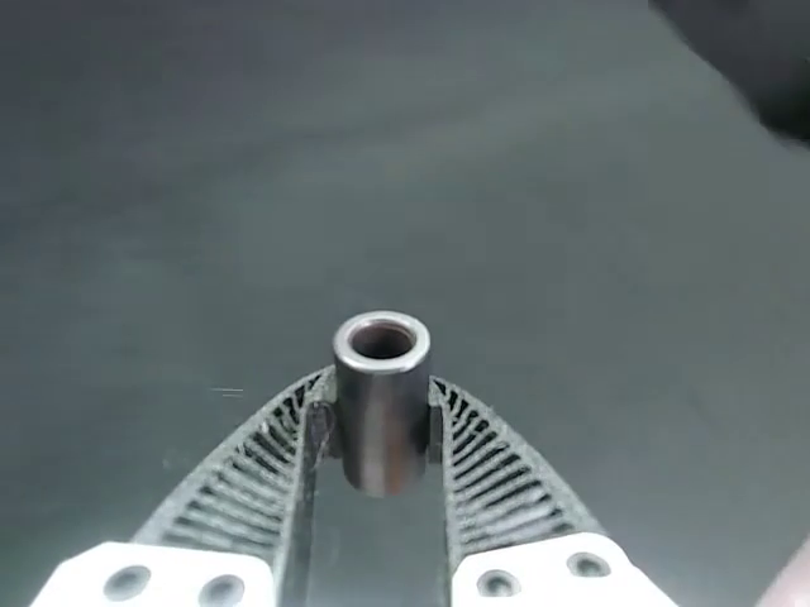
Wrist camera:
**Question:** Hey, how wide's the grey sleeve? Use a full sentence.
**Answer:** The true width of the grey sleeve is 1.9 centimeters.

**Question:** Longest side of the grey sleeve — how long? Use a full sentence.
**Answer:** The physical length of the grey sleeve comes to roughly 4.2 centimeters.

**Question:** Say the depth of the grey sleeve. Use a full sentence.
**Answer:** The grey sleeve is at a depth of 11.3 centimeters.

